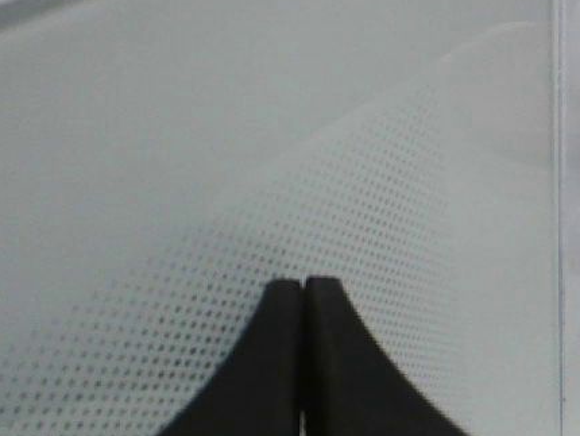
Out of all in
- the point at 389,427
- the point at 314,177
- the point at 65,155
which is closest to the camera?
the point at 389,427

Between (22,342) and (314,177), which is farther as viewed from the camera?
(314,177)

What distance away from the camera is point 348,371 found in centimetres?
8.8

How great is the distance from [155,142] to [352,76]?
0.044 m

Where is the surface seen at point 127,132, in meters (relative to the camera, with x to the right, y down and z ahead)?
(-0.025, -0.013, 0.103)

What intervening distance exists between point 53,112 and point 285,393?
0.051 meters

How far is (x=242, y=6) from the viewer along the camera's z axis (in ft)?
0.362

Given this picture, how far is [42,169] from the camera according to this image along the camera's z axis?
97 millimetres

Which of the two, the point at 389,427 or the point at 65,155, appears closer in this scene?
the point at 389,427

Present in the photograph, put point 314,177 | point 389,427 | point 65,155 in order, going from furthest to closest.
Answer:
point 314,177
point 65,155
point 389,427

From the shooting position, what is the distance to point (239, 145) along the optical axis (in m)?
0.117

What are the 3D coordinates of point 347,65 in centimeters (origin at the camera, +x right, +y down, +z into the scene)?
(1.1, -3.0, 12.8)

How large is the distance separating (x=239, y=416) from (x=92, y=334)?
40mm

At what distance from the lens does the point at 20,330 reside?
101 millimetres

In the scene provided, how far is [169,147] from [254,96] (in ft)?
0.061

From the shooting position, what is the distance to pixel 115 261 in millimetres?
108

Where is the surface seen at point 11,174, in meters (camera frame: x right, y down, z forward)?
(-0.039, -0.006, 0.095)

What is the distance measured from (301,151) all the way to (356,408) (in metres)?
0.058

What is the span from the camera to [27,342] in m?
0.102

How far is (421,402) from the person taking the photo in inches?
3.18

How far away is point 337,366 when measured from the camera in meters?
0.089
